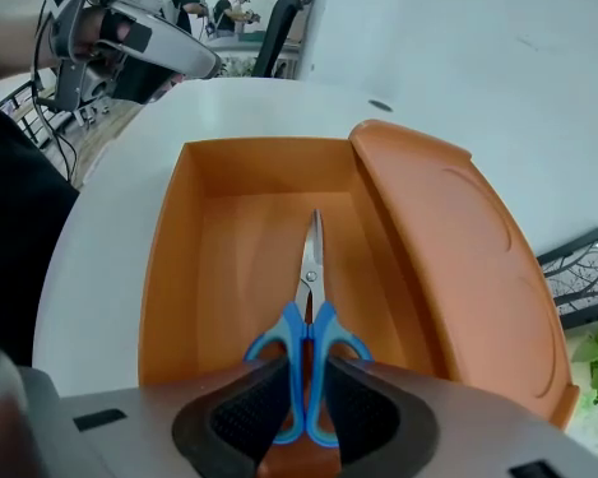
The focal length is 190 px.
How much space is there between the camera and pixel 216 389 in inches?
2.26

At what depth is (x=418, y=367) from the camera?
3.87 inches

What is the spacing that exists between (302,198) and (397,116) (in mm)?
501

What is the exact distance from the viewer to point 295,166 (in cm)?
16.6

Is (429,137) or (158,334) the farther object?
(429,137)

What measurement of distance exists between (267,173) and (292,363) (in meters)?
0.149

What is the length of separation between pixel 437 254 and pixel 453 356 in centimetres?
5.6

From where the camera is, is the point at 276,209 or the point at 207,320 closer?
the point at 207,320

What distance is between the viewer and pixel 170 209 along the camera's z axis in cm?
10.1

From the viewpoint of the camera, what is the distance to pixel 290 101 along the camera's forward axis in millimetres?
386

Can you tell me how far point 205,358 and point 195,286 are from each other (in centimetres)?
5.3

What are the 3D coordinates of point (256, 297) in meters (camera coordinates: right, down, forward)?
(-0.030, 0.041, 0.130)

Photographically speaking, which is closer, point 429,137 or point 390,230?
point 390,230

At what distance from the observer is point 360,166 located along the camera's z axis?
6.36 inches

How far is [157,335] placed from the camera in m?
0.071

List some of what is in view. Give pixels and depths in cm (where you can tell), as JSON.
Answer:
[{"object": "orange container", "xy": [214, 250], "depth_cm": 14.6}, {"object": "scissors", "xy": [309, 312]}]

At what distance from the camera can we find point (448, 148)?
15.7 centimetres

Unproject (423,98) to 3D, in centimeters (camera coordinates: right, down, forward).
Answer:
(31.9, -37.4, 39.5)
